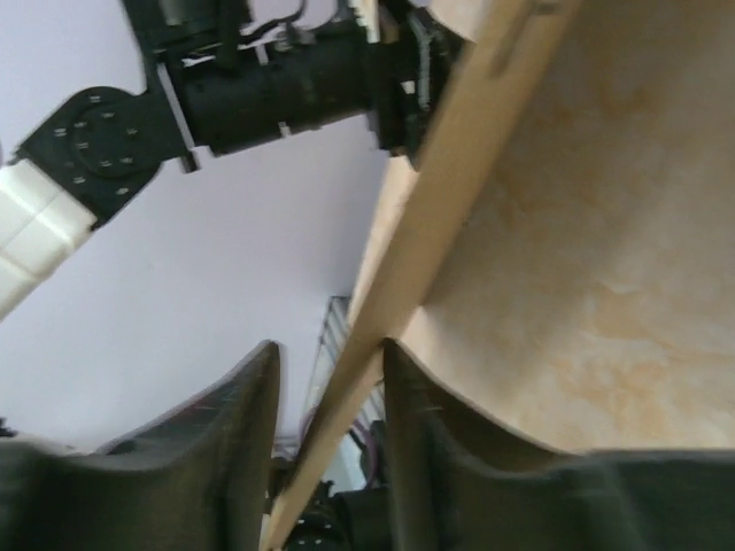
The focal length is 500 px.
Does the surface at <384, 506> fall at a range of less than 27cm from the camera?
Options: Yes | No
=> No
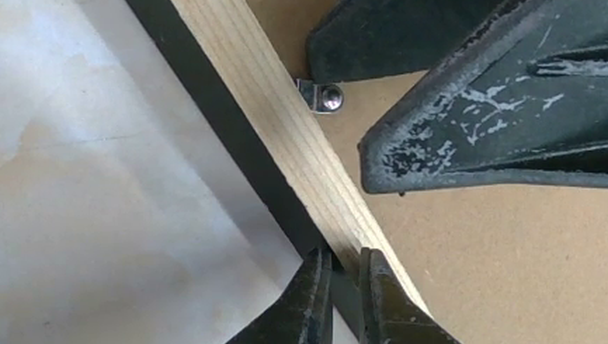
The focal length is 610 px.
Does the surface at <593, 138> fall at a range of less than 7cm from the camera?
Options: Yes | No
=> No
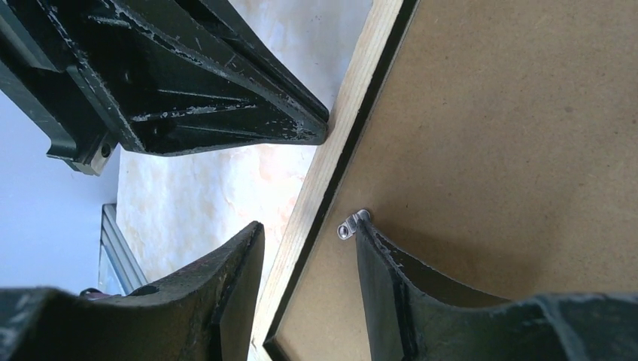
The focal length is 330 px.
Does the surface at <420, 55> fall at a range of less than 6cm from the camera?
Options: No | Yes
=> No
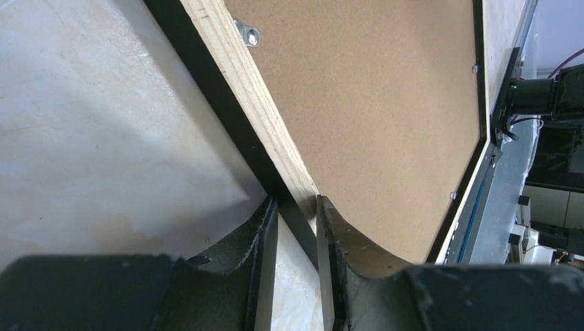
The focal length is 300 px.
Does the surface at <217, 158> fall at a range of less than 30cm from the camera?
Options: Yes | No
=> Yes
